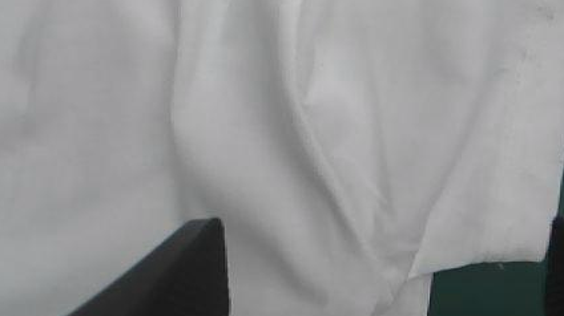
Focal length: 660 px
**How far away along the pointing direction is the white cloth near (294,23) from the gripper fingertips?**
Approximately 0.105 metres.

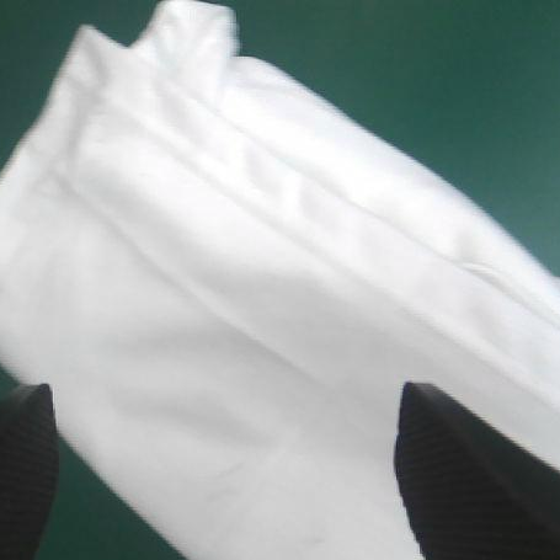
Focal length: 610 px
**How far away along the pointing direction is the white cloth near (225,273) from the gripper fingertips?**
Approximately 0.136 metres.

